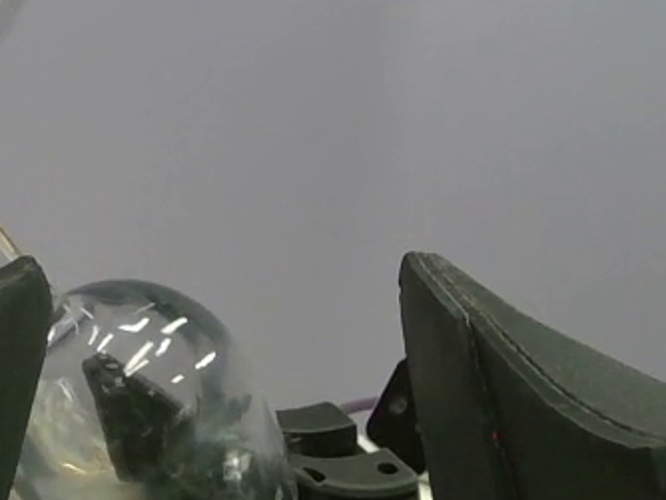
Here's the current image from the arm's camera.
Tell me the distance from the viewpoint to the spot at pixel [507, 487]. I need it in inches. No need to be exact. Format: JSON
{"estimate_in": 4}
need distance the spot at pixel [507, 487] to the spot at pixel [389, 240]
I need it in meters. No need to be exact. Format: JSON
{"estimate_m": 0.76}
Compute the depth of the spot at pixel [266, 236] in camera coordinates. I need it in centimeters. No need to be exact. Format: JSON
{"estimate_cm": 87}
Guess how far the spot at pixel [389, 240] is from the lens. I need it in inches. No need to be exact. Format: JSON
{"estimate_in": 33}
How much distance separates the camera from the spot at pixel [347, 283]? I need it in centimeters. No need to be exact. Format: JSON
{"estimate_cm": 86}
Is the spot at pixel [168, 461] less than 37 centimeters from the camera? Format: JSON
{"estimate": true}
